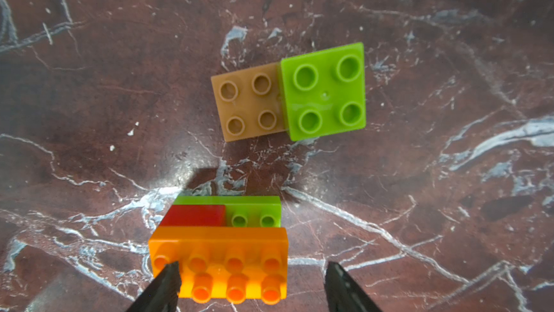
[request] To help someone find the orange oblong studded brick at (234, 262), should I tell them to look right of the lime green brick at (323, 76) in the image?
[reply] no
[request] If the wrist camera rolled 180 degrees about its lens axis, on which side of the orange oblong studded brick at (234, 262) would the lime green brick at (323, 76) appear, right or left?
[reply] left
